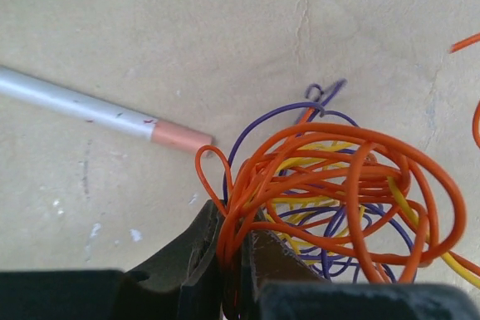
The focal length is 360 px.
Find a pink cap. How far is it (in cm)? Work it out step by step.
Pixel: (174, 135)
Endpoints: (153, 130), (206, 144)
Apparent size = sqrt((206 - 153)^2 + (144 - 130)^2) = 55 px
Real size: about 2.9 cm
Depth = focal length * real size / apparent size = 360 * 2.9 / 55 = 19.0 cm
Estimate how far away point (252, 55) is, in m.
0.200
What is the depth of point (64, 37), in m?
0.186
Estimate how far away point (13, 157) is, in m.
0.185
